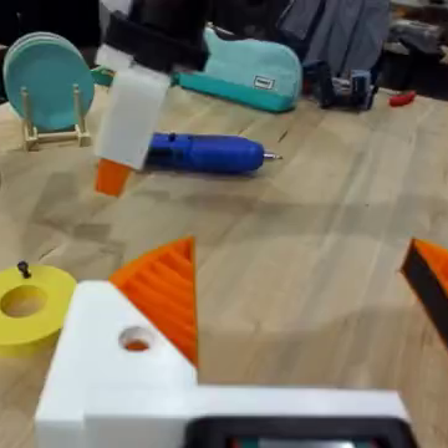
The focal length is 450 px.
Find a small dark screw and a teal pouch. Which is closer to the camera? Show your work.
Small dark screw: pixel (21, 263), depth ≈ 37.8 cm
Teal pouch: pixel (252, 75), depth ≈ 75.3 cm
Compare the depths: 37.8 < 75.3
Closer: small dark screw
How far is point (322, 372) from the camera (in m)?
0.342
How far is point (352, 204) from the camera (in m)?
0.538
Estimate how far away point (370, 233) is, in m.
0.492
